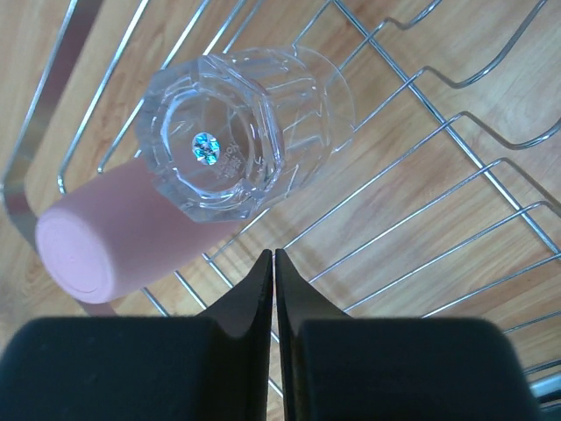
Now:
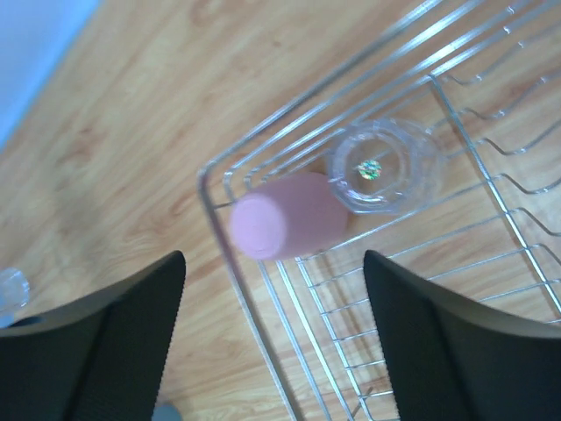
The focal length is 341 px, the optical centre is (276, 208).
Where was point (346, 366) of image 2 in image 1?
hidden
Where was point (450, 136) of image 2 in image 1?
[348, 34]
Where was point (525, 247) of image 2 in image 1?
[482, 169]
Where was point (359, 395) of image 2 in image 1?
hidden
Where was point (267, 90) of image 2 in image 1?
[101, 45]
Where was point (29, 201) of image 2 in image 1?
out of view
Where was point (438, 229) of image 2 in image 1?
[366, 171]
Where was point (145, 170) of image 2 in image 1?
hidden
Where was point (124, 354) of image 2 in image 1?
on the gripper
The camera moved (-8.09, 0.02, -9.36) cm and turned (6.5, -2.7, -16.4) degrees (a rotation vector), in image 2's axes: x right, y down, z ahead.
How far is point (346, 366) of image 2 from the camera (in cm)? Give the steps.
In image 1: hidden, so can't triangulate
Estimated depth ≈ 37.3 cm
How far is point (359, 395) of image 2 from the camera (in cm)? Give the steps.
In image 1: hidden, so can't triangulate
Estimated depth ≈ 36.7 cm
